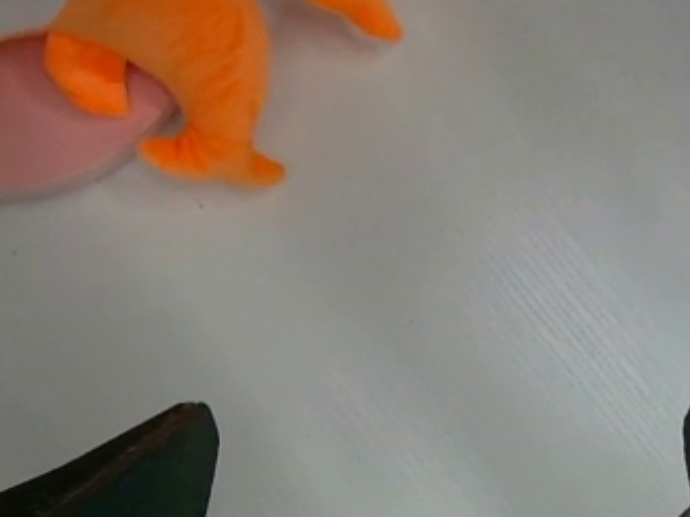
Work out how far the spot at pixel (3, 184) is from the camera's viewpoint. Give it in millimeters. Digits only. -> 381
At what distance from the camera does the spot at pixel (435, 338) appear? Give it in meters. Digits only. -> 0.411
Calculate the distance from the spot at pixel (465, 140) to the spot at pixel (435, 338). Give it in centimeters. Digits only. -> 10.6
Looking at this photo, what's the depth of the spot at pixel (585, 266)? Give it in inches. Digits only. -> 16.8
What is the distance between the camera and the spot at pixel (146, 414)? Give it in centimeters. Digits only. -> 38.9
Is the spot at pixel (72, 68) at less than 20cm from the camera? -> no
